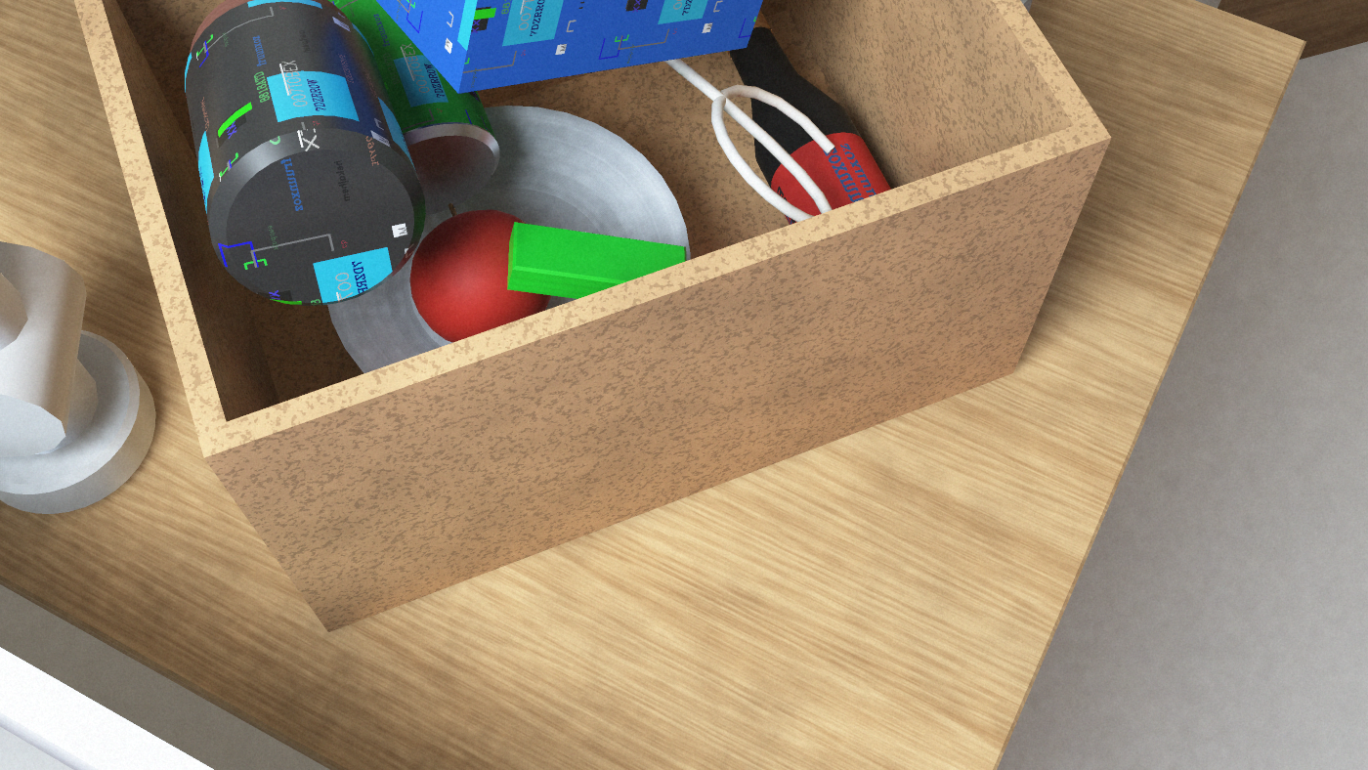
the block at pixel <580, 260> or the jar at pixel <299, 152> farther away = the block
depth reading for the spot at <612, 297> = 23.8 inches
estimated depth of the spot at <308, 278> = 24.5 inches
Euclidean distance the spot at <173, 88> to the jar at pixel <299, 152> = 10.3 inches
